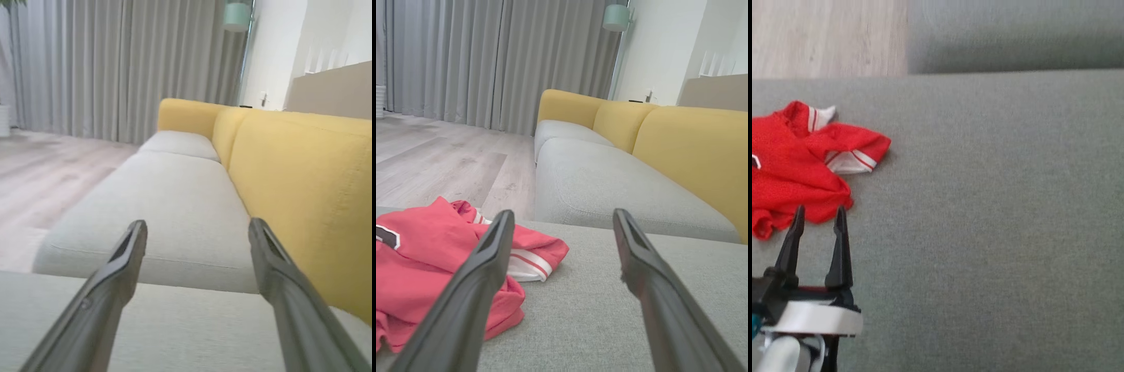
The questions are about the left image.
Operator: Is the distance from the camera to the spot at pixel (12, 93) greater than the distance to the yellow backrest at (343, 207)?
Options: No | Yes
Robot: Yes
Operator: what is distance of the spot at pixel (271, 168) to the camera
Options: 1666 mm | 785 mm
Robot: 785 mm
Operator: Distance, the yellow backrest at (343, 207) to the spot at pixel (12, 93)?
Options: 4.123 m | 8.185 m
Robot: 4.123 m
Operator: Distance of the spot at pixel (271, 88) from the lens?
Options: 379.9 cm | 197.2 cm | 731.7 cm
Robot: 197.2 cm
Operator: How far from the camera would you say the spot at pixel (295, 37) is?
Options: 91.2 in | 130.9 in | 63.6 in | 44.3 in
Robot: 63.6 in
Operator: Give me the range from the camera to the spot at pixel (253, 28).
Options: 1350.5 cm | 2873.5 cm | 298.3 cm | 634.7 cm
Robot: 298.3 cm
